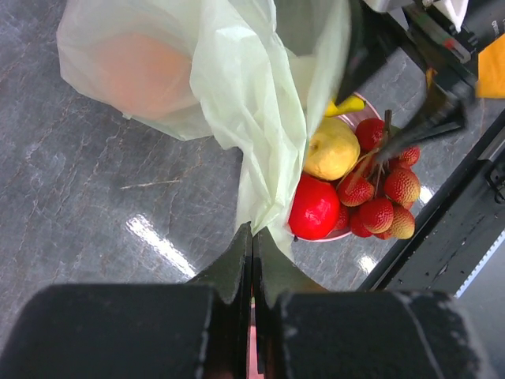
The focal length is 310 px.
Query: If an object at the centre and the pink plate @ (353, 118) were listed from left to right, would the pink plate @ (353, 118) be listed before or after the centre object?
A) after
B) before
Result: A)
Query: To centre the pink plate @ (353, 118), which direction would be counterproductive to pan, left or right?
A) left
B) right
Result: A)
